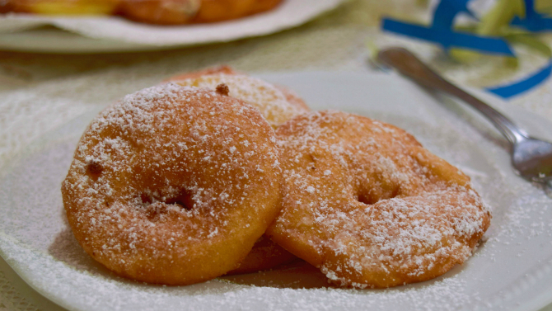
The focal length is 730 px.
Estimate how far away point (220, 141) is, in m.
0.187
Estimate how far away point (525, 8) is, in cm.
35.9
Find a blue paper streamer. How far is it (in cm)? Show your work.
Position in the image: (446, 36)
Opposite edges: (381, 25), (514, 54)
Apparent size = √((514 - 381)² + (54 - 25)²) = 136 px
Real size ≈ 6.2 cm
Depth = focal length · real size / apparent size = 730 · 6.2 / 136 = 33.3 cm
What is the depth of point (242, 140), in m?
0.188
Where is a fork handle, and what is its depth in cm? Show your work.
Position in the image: (448, 87)
Opposite edges: (384, 49), (527, 137)
Apparent size = √((527 - 384)² + (137 - 49)²) = 168 px
Real size ≈ 6.4 cm
Depth = focal length · real size / apparent size = 730 · 6.4 / 168 = 27.8 cm
